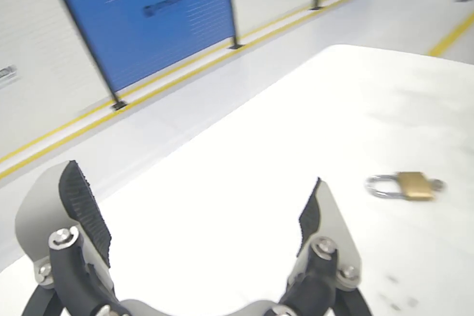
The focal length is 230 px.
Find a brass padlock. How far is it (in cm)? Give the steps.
Position in the image: (415, 187)
Edge pixels: (365, 186), (444, 186)
Apparent size = 444 − 365 = 79 px
Actual size ≈ 10.0 cm
Depth = focal length × actual size ÷ apparent size = 230 × 10.0 ÷ 79 = 29.1 cm
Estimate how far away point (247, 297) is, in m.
0.25
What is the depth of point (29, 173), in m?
1.61
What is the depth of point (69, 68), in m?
1.69
